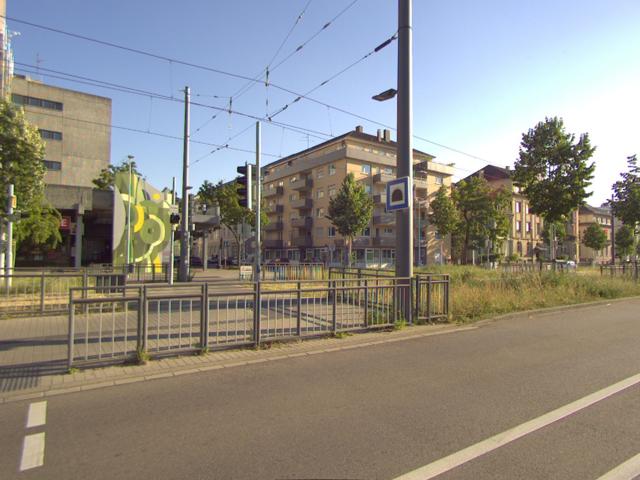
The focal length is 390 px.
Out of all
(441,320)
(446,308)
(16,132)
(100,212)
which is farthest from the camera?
(100,212)

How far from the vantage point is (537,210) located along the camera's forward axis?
1467 centimetres

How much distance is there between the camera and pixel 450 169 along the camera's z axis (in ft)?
200

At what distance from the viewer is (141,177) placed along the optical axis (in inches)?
1363

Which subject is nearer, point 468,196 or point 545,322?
point 545,322

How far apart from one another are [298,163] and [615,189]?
1766 inches

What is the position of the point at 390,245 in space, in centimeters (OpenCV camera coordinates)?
(1014, 69, 5631)

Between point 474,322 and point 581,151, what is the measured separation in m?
9.93

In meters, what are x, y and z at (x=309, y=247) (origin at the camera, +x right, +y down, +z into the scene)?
(-1.54, 1.00, 58.59)

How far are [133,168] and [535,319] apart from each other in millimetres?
42228

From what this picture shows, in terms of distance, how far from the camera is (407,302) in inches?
305

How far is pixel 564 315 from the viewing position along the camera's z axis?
9.15m

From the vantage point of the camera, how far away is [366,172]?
176ft

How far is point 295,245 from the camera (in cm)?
6171

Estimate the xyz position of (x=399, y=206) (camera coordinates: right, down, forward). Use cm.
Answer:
(158, -65, 779)

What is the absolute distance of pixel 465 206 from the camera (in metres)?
59.4

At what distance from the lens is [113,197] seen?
33380mm

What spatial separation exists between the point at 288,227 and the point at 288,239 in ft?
6.53

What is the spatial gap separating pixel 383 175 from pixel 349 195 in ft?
101

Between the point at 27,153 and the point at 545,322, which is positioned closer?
the point at 545,322

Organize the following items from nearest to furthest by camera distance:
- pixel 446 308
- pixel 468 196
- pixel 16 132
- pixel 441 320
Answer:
pixel 441 320
pixel 446 308
pixel 16 132
pixel 468 196

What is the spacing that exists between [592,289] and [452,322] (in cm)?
852

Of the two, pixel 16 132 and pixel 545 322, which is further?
pixel 16 132
